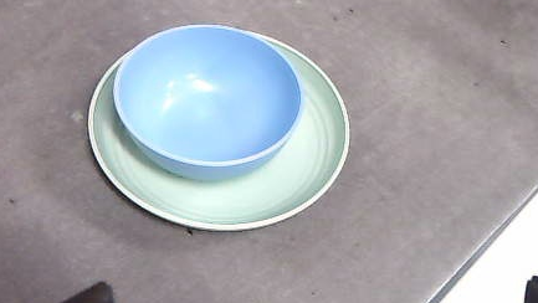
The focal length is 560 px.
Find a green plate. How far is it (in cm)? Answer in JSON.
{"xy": [275, 193], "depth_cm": 43.7}
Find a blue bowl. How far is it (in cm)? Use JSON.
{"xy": [208, 99], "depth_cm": 47.2}
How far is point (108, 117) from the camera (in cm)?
44.7
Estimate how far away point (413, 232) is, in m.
0.444
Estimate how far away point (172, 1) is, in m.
0.544
